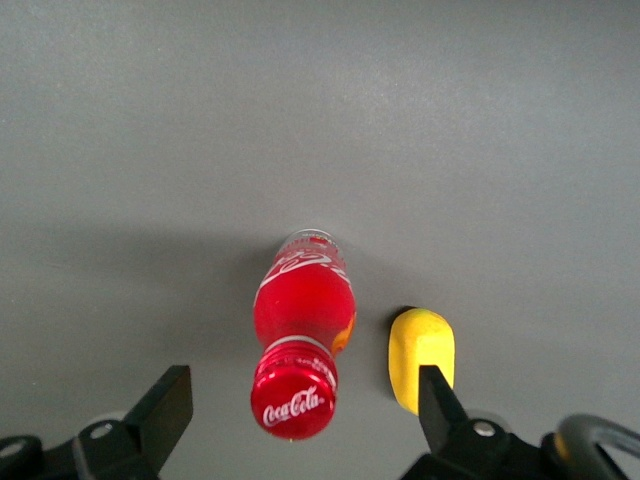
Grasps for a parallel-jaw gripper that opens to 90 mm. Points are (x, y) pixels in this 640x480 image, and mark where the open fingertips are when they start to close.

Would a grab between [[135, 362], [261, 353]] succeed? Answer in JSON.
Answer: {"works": false, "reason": "finger_hits_object"}

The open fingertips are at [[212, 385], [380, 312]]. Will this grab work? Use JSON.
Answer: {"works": true}

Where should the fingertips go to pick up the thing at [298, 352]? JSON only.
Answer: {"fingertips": [[236, 330], [365, 340]]}

